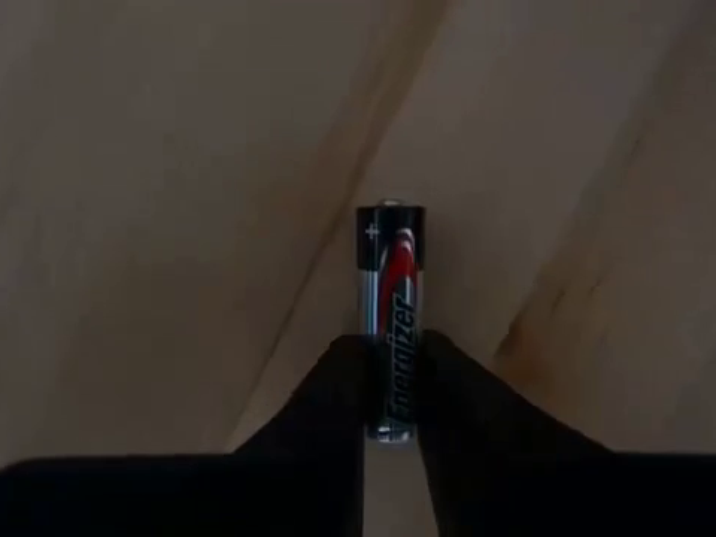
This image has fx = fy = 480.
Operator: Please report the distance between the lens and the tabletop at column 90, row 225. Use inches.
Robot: 4.1
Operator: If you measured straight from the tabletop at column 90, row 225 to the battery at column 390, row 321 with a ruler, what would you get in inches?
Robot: 2.7
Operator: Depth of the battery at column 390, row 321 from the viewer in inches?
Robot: 3.7
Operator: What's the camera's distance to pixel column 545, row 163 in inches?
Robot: 4.3
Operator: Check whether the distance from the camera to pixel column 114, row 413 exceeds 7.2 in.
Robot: no
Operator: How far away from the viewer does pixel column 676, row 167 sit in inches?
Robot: 4.4
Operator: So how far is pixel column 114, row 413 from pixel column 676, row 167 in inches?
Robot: 5.5
